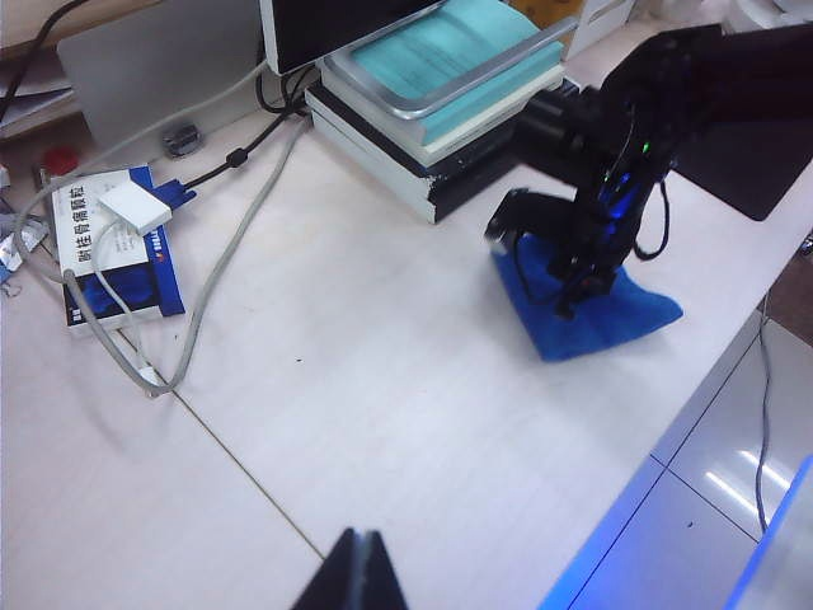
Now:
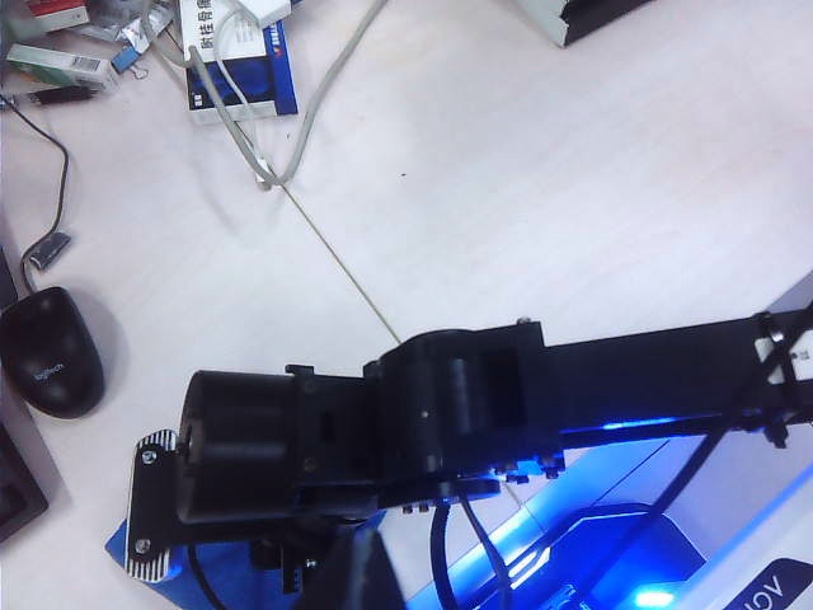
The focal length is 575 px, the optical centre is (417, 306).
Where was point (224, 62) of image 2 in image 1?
[103, 273]
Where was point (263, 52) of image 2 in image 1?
[145, 259]
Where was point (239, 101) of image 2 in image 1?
[121, 310]
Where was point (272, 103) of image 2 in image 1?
[156, 308]
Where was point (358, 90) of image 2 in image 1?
[246, 283]
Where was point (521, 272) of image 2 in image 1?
[425, 445]
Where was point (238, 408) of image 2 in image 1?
moved
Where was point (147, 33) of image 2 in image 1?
[20, 250]
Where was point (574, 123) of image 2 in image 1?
[454, 292]
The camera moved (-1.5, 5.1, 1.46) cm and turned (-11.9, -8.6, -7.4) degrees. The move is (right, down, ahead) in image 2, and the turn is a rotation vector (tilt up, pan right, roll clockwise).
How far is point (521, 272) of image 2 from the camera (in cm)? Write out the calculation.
In image 1: (425, 445)
Lens distortion: small
Corrected for the turn = (425, 445) rotated by (11.9, 8.6, 7.4) degrees = (501, 329)
Shift in y = 329 - 272 = 57 px
Pixels from centre = 329 - 306 = 23 px
Depth = (focal length * move down - pixels from centre * move ahead) / shift = (575 * 5.1 - 23 * 1.46) / 57 = (2932.5 - 33.58) / 57 = 2898.92 / 57 = 50.9 cm
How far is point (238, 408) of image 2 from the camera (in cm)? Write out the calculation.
In image 1: it moved, so can't triangulate
Depth ≈ 22.2 cm
